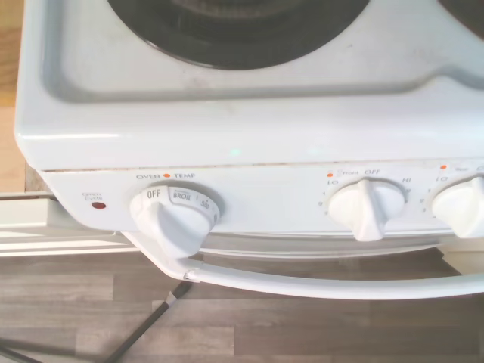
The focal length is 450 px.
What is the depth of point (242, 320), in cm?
116.3
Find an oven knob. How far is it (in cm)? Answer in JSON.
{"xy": [170, 219], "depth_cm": 29.0}
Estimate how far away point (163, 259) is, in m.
0.378
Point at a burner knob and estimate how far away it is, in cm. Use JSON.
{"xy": [363, 208], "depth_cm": 28.8}
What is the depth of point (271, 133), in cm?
26.0
